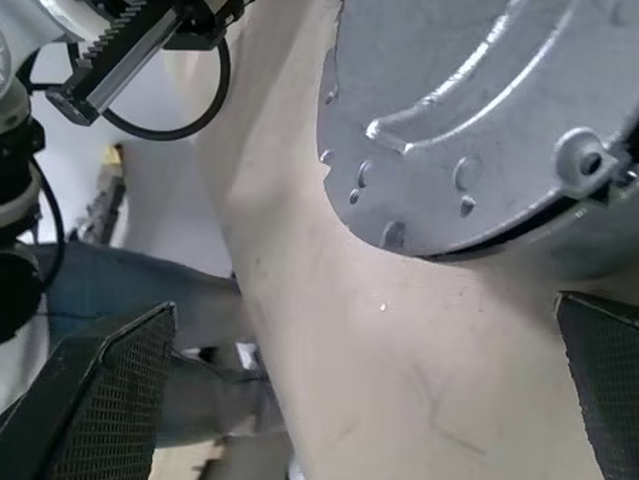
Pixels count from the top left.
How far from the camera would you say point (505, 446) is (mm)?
111 mm.
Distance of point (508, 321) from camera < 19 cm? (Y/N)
Y.
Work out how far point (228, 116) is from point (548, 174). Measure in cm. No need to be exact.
23 cm.
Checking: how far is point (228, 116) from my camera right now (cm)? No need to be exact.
28 cm.
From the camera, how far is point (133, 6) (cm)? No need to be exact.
16 cm.
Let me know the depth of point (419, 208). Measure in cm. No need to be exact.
9 cm.
